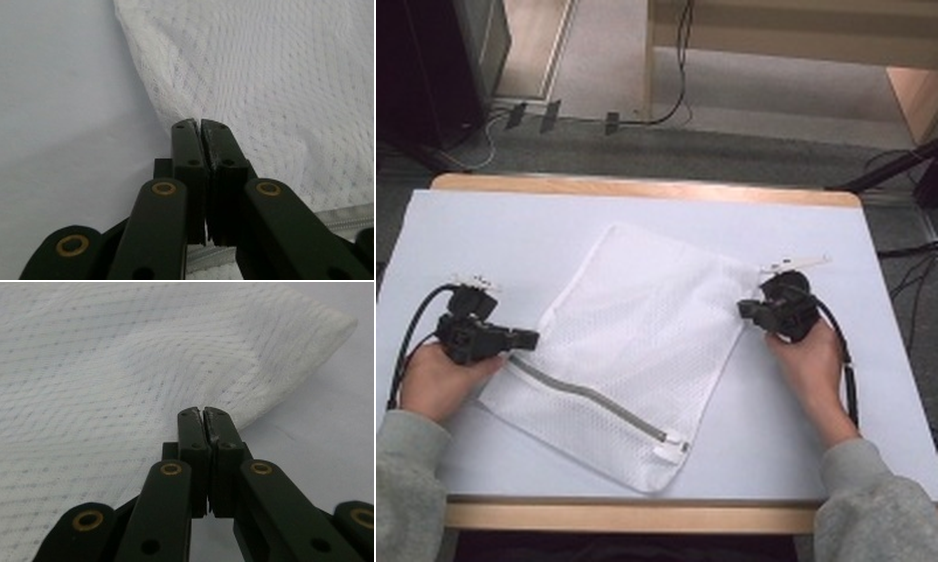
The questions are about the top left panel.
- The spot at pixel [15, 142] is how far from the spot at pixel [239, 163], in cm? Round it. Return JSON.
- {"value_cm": 11}
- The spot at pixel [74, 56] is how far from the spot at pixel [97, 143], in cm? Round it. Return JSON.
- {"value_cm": 5}
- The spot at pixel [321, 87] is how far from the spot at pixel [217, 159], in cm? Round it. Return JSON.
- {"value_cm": 15}
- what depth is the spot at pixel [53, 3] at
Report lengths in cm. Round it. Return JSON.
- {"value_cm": 16}
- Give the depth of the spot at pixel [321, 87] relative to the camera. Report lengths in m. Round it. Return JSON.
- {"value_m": 0.21}
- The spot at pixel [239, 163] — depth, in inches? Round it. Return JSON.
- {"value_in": 3}
